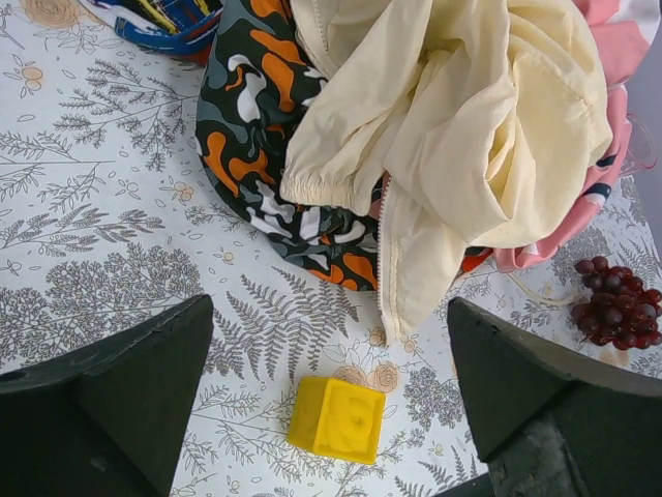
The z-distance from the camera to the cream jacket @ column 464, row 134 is 21.8 centimeters.
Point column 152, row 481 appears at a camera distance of 10.1 centimeters.
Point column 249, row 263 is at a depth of 35.2 centimeters.
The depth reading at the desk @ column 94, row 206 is 30.7 centimeters.
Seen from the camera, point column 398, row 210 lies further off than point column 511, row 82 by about 6.6 centimeters.
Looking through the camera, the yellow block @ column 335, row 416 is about 29.9 centimeters away.
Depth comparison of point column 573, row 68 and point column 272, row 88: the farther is point column 272, row 88.
